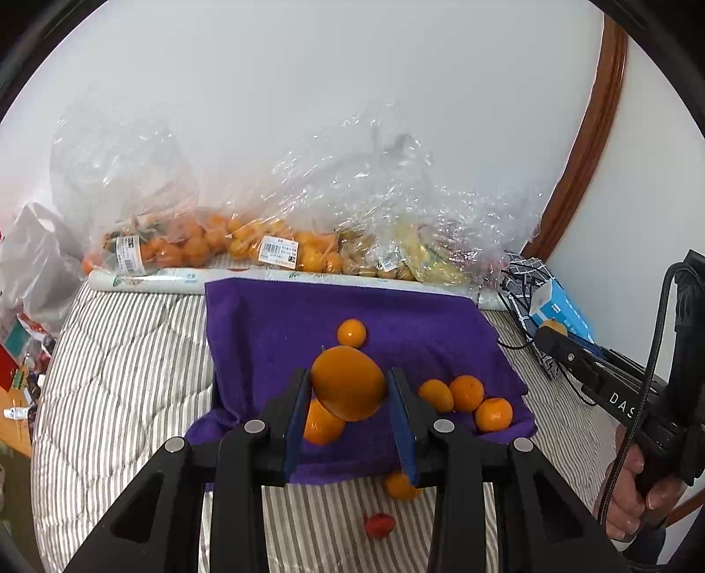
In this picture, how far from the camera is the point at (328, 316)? 323 millimeters
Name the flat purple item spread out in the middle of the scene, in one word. Towel
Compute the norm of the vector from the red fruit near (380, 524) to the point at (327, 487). 58 millimeters
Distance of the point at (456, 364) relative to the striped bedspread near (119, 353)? 409 millimeters
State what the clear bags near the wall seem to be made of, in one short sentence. They seem to be made of thin, transparent plastic.
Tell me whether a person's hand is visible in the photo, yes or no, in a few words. Yes, on the right side.
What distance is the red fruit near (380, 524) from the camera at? 166 millimeters
